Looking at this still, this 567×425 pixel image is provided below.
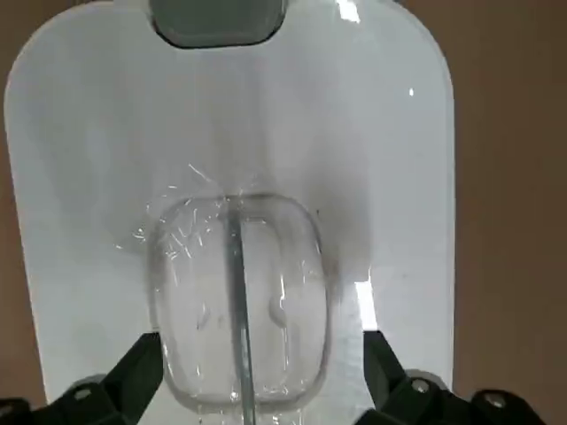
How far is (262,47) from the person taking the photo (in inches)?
6.40

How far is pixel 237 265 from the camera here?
0.175 m

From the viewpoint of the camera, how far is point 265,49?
0.163 metres

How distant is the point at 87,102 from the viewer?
166 mm

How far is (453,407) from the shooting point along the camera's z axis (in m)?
0.092

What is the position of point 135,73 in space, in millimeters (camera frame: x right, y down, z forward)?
(-72, -68, 165)

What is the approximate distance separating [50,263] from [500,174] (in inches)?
9.23

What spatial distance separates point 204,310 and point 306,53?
0.138 meters

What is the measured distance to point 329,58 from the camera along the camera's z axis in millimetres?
163

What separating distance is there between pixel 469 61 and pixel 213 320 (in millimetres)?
182

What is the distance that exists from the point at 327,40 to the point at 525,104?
0.336ft

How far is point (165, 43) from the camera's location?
16.3cm

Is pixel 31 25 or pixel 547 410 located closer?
pixel 31 25

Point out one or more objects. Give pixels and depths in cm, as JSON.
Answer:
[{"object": "handle", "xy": [236, 305], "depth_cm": 17.8}]

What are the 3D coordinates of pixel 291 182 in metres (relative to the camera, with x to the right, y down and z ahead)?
(0.004, -0.015, 0.170)

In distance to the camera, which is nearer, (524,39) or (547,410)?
(524,39)

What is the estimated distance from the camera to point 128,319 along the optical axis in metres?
0.180
